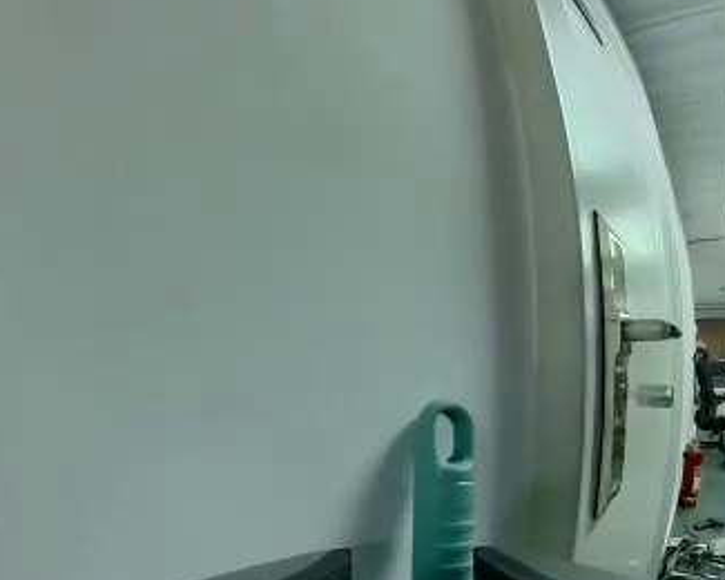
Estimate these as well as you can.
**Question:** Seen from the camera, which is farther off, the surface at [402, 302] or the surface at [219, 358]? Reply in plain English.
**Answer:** I think the surface at [402, 302].

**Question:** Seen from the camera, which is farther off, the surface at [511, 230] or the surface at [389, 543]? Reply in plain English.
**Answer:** I think the surface at [511, 230].

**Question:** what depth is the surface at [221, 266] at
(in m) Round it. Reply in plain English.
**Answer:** Estimated at 0.09 m.

